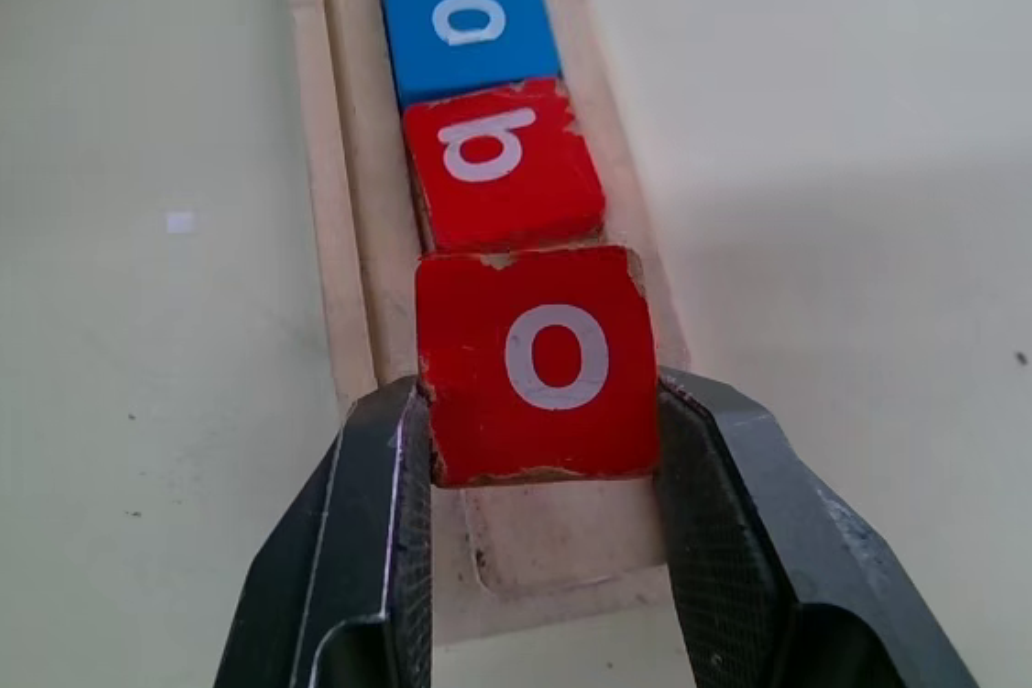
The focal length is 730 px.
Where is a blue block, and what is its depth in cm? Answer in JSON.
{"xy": [466, 19], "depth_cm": 14.3}
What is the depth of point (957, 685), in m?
0.054
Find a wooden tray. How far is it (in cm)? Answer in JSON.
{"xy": [550, 551], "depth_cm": 11.1}
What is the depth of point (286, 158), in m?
0.142
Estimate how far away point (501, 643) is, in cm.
10.7
